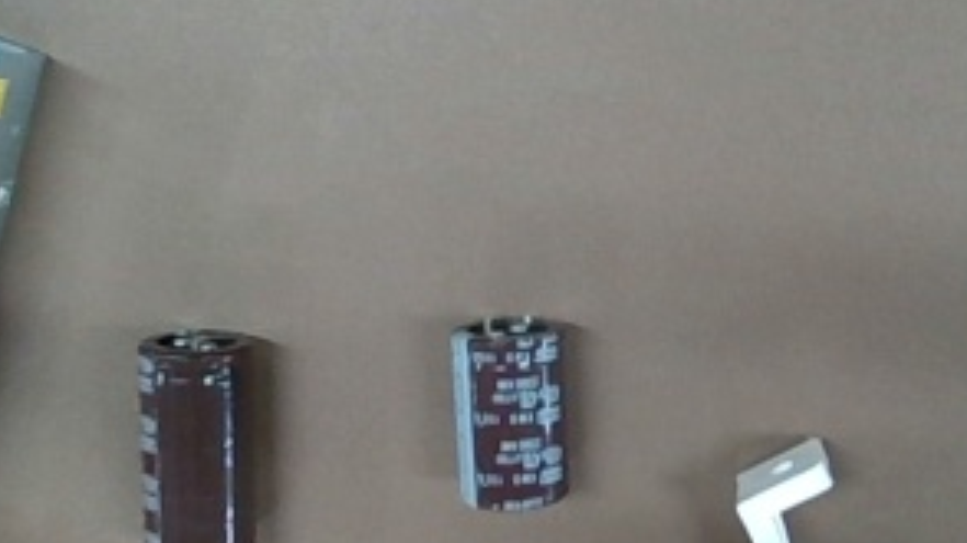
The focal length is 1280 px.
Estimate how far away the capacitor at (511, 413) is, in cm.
32.9
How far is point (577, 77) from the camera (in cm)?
33.7
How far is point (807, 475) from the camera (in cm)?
33.3
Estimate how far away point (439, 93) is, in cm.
33.9
